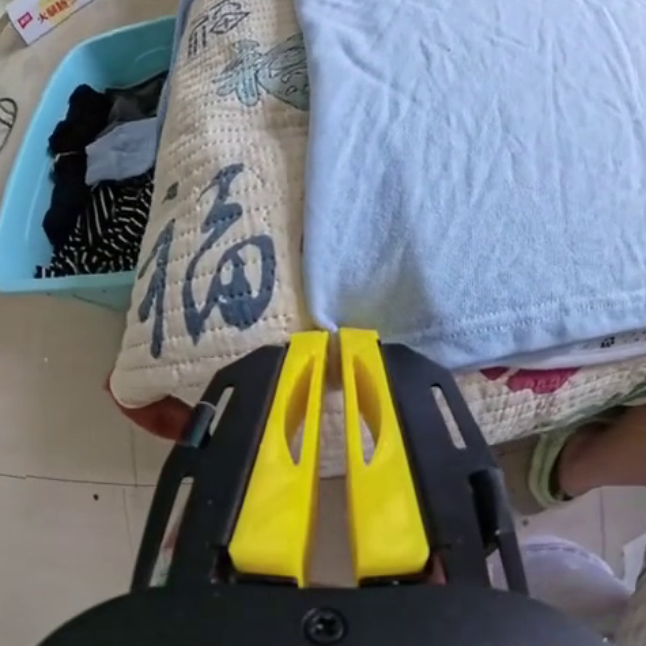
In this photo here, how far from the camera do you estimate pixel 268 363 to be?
4.17 inches

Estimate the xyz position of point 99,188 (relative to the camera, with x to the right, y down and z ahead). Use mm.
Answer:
(-393, -235, 582)

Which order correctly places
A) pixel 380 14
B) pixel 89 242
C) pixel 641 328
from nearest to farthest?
pixel 641 328
pixel 380 14
pixel 89 242

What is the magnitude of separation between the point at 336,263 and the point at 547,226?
10.8 cm

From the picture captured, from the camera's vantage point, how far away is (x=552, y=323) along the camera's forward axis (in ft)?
0.540

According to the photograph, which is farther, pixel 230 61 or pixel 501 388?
pixel 230 61

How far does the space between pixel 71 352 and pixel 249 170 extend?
2.543 feet

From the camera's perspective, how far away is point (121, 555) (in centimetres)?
65.4

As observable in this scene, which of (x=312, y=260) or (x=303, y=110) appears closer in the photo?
(x=312, y=260)

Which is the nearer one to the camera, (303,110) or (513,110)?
(513,110)

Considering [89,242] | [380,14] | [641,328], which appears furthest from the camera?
[89,242]

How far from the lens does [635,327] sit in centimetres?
16.7

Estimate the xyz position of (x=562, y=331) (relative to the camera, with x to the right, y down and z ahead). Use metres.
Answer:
(0.117, 0.004, 0.164)

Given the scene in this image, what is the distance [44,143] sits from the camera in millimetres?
582

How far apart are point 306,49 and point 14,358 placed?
3.183 feet

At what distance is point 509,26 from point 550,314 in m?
0.207

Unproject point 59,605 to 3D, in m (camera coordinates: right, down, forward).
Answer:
(-0.635, 0.668, 0.626)

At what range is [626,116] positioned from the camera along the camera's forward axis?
7.05 inches

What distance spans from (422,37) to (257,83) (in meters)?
0.114

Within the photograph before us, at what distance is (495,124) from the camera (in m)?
0.178

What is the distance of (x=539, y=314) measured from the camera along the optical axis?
6.49 inches

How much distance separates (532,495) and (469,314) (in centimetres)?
67.6

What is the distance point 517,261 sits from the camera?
16.5 cm
